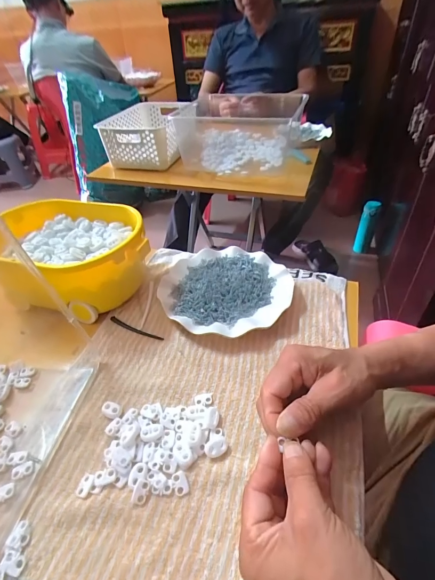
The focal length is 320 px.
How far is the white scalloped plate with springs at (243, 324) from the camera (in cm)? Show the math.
Opposite edges: (156, 290), (293, 290)
True span ~ 20.0 cm
Span in the image = 293 - 156 = 137 px
Distance from the camera = focal length * true span / span in the image = 320 * 20.0 / 137 = 46.7 cm
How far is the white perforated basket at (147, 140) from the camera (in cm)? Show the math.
Opposite edges: (110, 162), (189, 102)
True span ~ 29.7 cm
Span in the image = sqrt((189 - 110)**2 + (162 - 102)**2) = 99 px
Distance from the camera = focal length * true span / span in the image = 320 * 29.7 / 99 = 96.0 cm
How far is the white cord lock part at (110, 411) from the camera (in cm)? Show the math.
Opposite edges: (101, 410), (121, 410)
True span ~ 2.2 cm
Span in the image = 121 - 101 = 20 px
Distance from the camera = focal length * true span / span in the image = 320 * 2.2 / 20 = 35.2 cm
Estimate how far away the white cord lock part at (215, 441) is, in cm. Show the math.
Opposite edges: (216, 428), (216, 458)
True span ~ 2.9 cm
Span in the image = 458 - 428 = 30 px
Distance from the camera = focal length * true span / span in the image = 320 * 2.9 / 30 = 30.9 cm
